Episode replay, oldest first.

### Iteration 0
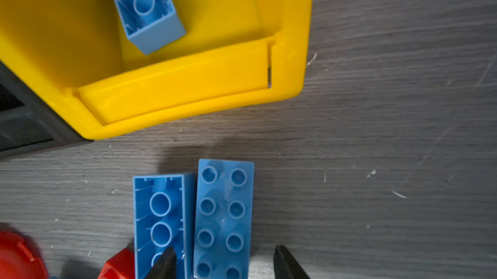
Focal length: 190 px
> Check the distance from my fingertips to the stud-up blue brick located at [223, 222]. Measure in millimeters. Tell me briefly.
It measures 15 mm.

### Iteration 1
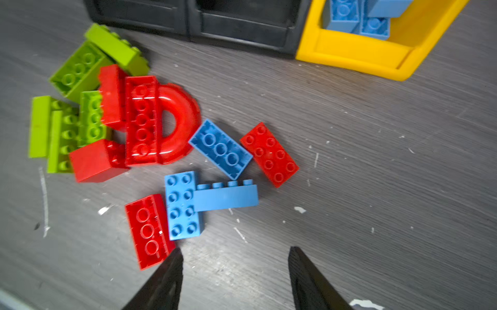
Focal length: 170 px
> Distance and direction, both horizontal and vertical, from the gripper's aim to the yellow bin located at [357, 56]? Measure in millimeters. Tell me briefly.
Approximately 126 mm to the right and 93 mm up.
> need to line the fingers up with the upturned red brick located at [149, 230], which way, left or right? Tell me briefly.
Confirmed: left.

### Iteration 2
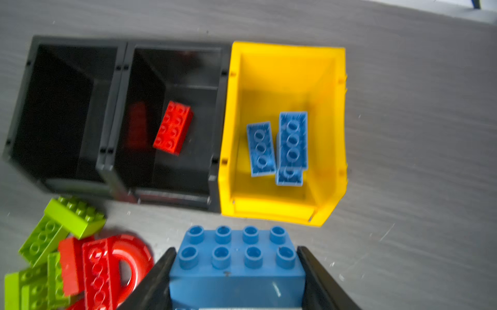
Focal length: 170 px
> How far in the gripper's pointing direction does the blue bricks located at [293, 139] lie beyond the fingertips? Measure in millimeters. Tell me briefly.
Estimated 128 mm.
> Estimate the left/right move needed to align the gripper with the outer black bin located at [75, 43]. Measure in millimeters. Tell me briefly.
Estimate: 188 mm to the left.

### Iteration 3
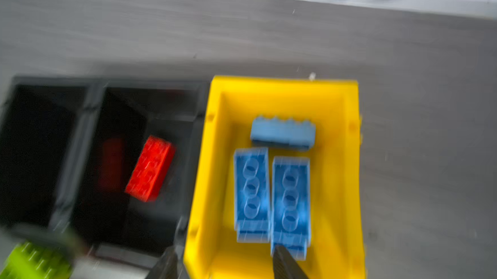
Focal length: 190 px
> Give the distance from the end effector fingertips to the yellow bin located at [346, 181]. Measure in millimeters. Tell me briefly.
I'd put it at 100 mm.
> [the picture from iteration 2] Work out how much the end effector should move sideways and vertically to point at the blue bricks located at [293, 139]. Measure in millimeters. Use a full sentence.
The offset is 66 mm to the right and 11 mm up.
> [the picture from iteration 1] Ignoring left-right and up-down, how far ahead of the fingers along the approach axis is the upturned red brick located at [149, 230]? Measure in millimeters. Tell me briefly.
Looks like 70 mm.

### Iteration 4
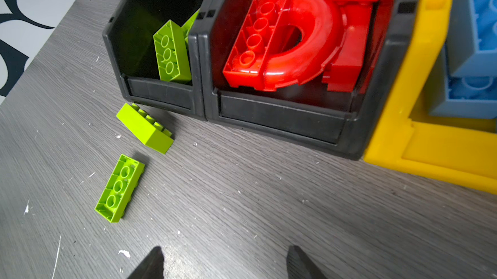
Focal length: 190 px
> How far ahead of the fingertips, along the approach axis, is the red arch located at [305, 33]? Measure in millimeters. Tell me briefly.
Approx. 114 mm.
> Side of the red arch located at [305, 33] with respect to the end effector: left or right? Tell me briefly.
Going by the photo, right.

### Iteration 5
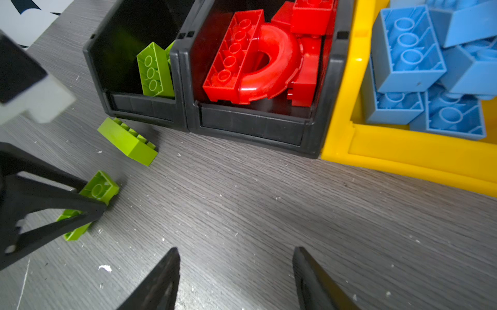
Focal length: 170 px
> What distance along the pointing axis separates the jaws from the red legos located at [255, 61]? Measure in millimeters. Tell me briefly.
Looks like 132 mm.
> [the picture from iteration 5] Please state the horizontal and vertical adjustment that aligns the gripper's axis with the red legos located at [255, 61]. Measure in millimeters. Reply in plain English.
20 mm to the right and 88 mm up to line up with the red legos located at [255, 61].
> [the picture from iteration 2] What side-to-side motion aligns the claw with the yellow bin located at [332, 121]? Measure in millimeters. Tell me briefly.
It comes to 98 mm to the right.
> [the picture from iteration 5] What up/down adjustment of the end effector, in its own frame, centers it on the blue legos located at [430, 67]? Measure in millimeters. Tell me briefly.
84 mm up.
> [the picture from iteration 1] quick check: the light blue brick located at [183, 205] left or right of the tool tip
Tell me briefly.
The light blue brick located at [183, 205]? left.
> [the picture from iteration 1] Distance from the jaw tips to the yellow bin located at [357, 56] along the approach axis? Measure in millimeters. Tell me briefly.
141 mm more.
